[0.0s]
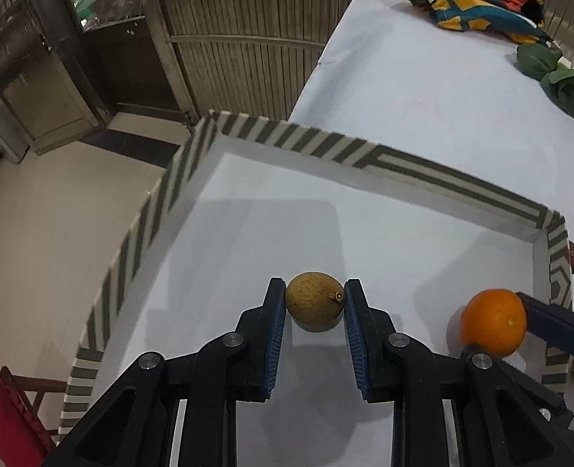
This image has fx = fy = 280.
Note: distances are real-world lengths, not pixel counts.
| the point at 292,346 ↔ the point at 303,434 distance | 45 millimeters |
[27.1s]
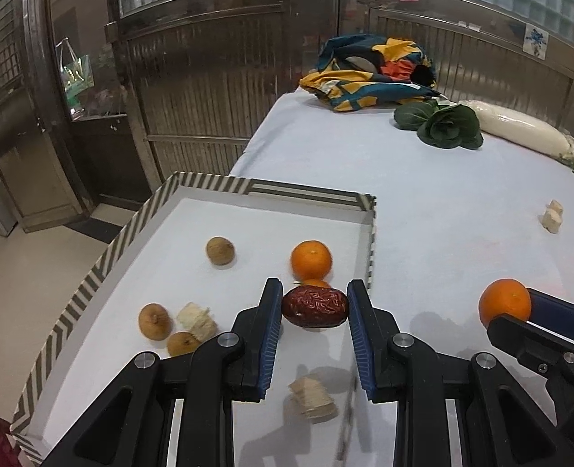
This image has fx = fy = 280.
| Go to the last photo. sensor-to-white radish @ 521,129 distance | 383 millimeters |
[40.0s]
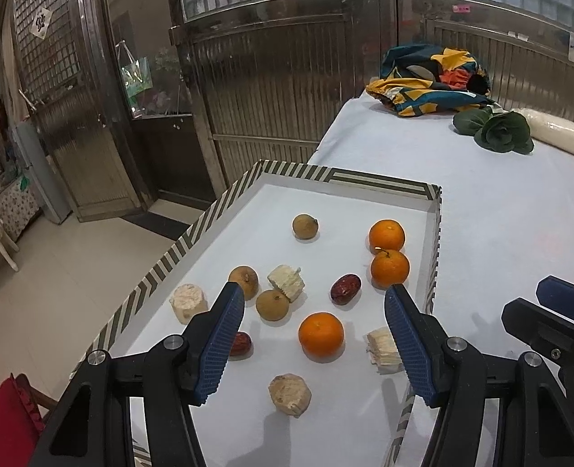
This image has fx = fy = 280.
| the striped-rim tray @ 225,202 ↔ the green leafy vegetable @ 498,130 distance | 479 millimeters |
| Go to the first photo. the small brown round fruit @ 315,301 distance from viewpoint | 107 millimeters |
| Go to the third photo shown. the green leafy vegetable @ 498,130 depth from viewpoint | 374 millimeters |
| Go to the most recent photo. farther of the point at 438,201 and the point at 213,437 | the point at 438,201 |
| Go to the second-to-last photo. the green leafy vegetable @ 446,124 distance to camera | 402 millimeters |
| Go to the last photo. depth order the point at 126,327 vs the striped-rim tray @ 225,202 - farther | the striped-rim tray @ 225,202 |
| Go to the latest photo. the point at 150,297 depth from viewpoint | 228 millimeters |
